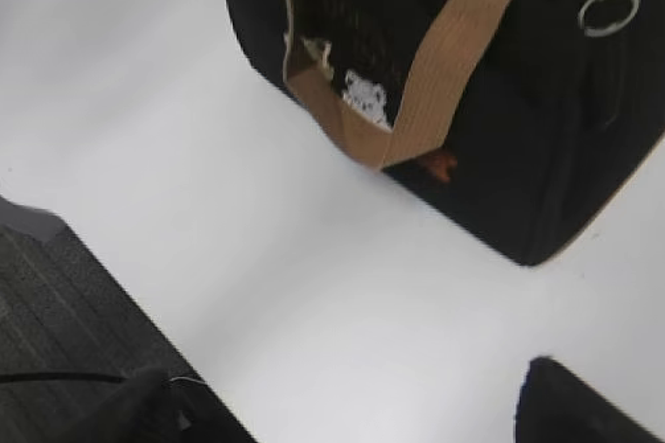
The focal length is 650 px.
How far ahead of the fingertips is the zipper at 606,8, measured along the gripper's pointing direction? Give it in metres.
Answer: 0.182
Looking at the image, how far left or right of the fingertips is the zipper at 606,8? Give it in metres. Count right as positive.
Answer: +0.107
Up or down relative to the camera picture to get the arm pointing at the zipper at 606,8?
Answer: up
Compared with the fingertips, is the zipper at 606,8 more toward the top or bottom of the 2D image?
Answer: top
